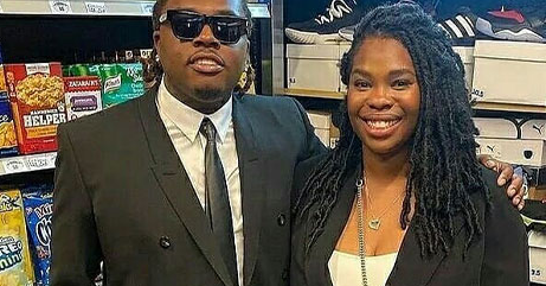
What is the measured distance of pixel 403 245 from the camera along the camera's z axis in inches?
53.5

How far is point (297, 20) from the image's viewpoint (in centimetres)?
312

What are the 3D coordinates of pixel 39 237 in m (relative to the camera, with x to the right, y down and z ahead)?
(-0.65, 0.26, 1.97)

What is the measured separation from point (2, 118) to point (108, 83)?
335mm

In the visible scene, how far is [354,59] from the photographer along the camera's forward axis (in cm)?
142

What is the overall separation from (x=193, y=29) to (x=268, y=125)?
32 cm

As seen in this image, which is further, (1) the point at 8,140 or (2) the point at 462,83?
(1) the point at 8,140

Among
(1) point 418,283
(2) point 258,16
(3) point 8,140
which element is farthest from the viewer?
(2) point 258,16

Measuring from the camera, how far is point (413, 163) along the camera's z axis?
141 centimetres

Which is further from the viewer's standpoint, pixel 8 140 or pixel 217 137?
pixel 8 140

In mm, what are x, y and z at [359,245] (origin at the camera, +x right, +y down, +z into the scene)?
(176, 207, 1410)

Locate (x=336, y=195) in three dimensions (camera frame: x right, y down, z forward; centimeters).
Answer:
(14, 11, 149)

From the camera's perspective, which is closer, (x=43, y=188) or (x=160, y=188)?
(x=160, y=188)

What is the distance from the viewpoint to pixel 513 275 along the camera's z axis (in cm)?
134

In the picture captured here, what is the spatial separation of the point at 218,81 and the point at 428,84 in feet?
1.37

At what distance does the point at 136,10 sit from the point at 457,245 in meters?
1.20

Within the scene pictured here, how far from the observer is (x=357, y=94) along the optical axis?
1391mm

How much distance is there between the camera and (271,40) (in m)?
2.65

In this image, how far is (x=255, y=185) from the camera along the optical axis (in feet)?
4.84

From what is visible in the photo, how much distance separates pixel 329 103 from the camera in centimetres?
280

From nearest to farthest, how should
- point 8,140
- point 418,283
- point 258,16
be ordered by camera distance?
point 418,283, point 8,140, point 258,16

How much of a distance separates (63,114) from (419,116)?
3.51 feet

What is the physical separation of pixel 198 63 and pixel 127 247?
395 mm
